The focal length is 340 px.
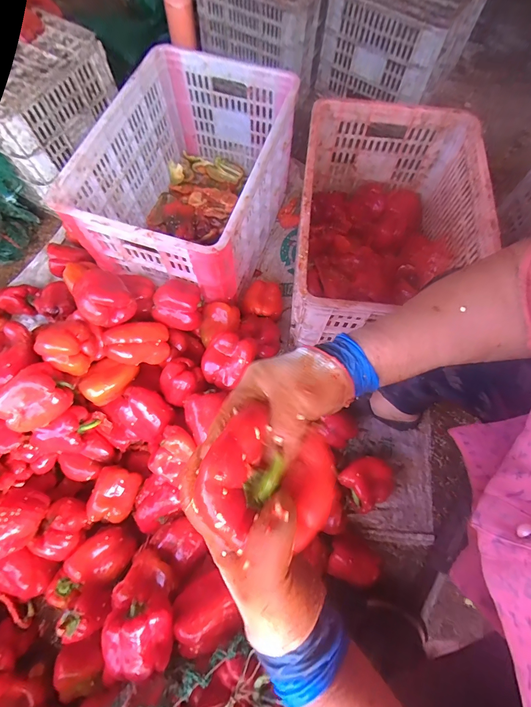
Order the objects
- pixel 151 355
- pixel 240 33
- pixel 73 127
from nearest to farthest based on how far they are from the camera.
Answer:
pixel 151 355, pixel 73 127, pixel 240 33

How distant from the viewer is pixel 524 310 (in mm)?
283

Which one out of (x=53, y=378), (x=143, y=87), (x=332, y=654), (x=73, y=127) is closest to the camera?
(x=332, y=654)

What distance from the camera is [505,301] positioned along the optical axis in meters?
0.288

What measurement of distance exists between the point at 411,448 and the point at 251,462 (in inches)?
24.23

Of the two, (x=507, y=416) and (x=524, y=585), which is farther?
(x=507, y=416)

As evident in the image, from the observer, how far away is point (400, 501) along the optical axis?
0.720m

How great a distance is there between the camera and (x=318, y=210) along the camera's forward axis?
910mm

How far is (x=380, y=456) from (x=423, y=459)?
0.314ft

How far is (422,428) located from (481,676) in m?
0.489

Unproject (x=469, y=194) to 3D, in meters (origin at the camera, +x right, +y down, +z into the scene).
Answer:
(0.422, -0.330, 0.697)

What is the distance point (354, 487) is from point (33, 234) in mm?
1030

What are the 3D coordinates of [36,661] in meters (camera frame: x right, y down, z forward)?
(-0.409, 0.550, 0.601)

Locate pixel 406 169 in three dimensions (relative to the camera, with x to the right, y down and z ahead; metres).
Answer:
(0.362, -0.470, 0.862)

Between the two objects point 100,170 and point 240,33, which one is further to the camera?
point 240,33

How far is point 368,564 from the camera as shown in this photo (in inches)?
24.48

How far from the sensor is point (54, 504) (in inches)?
25.33

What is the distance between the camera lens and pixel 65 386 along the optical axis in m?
0.595

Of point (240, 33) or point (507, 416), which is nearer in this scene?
point (507, 416)

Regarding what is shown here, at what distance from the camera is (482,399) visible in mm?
407

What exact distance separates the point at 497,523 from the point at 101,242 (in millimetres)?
753

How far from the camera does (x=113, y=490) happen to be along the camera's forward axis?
0.630 m

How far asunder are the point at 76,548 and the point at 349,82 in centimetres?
137.6
